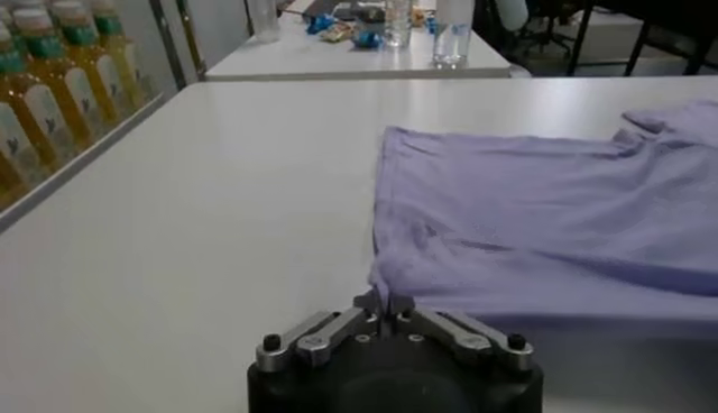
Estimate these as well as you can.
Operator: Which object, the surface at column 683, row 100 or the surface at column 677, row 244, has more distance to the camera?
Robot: the surface at column 683, row 100
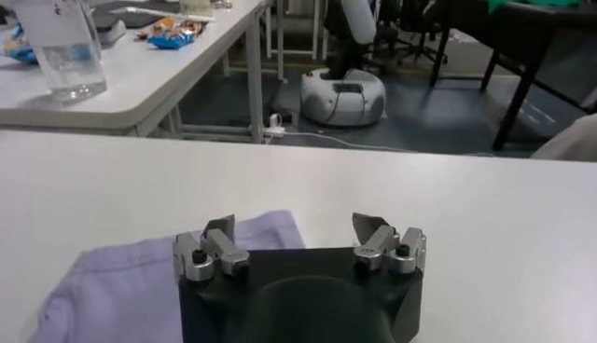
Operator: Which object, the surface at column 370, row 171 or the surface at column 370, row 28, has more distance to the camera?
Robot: the surface at column 370, row 28
